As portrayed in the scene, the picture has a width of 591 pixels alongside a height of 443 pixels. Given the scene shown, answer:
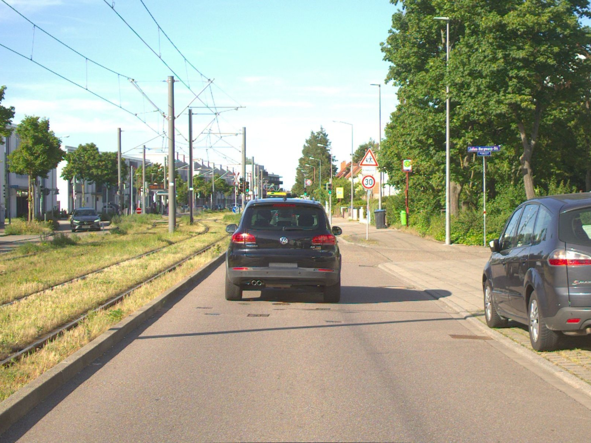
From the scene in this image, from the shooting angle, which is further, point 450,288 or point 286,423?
point 450,288

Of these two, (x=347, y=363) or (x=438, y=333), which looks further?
(x=438, y=333)

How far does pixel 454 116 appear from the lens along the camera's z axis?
50.0 meters

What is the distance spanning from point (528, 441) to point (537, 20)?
37344 mm

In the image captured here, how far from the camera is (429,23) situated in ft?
165

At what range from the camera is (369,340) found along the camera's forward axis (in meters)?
14.5

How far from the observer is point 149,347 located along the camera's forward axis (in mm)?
13624

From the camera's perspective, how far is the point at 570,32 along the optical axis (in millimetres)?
47116

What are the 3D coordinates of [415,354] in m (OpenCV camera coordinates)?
(1.26, 1.39, 13.32)

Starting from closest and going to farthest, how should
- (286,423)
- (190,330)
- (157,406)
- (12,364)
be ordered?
(286,423) → (157,406) → (12,364) → (190,330)

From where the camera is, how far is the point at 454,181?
197 ft

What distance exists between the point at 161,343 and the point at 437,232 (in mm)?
40018

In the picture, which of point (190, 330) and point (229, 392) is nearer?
point (229, 392)

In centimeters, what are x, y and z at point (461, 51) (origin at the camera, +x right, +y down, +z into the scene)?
(643, -657, 4915)

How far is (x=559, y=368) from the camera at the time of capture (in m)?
12.1

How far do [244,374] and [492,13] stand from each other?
117ft

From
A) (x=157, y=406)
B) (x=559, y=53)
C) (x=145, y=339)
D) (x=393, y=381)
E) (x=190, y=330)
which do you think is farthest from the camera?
(x=559, y=53)

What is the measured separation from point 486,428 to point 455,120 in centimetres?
4187

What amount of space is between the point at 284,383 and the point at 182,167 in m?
46.6

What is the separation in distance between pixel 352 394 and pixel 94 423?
2.43 meters

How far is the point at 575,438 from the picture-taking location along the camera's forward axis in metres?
8.53

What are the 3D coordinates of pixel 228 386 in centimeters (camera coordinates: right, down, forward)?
(-57, 139, 1073)

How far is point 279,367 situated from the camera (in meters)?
12.0
